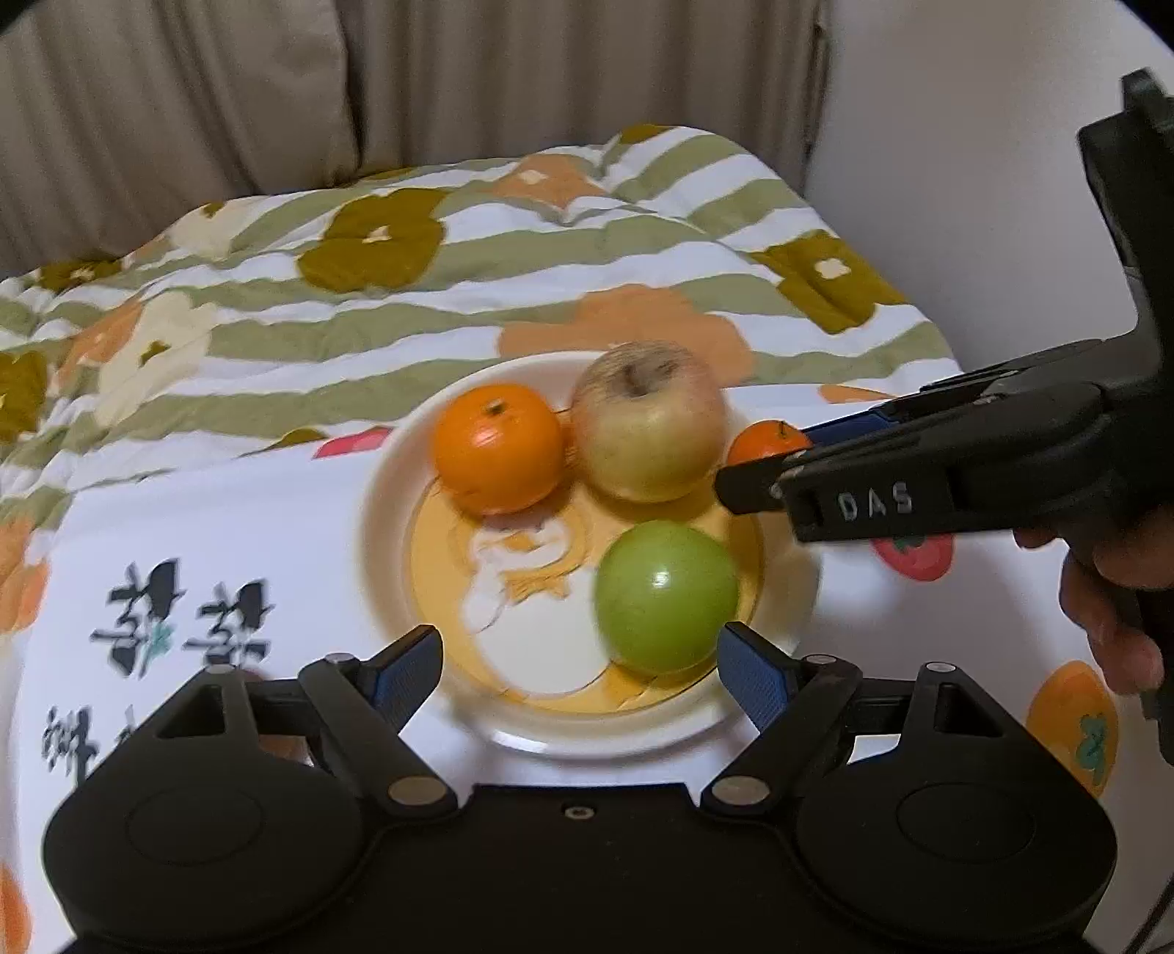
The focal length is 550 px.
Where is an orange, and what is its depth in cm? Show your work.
Position in the image: (497, 448)
Opposite edges: (436, 475), (560, 423)
Size in pixels = √((560 - 436)² + (475 - 423)²) = 134 px
Physical size ≈ 5.8 cm
Distance from the camera = focal length × physical size / size in pixels = 550 × 5.8 / 134 = 23.8 cm
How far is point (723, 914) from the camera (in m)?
0.042
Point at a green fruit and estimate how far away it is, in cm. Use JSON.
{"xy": [666, 596], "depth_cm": 18.0}
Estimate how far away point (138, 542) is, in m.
0.248
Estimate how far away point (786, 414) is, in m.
0.310
